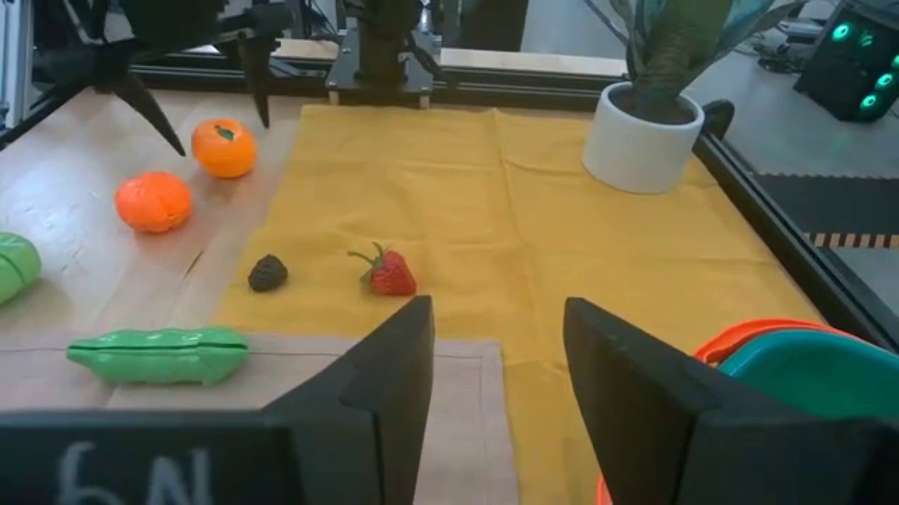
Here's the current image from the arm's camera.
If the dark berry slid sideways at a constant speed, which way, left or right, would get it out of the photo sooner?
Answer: Left.
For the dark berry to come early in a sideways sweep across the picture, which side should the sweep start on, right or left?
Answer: Left.
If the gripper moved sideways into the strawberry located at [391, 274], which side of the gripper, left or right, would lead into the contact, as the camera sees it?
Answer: Left.
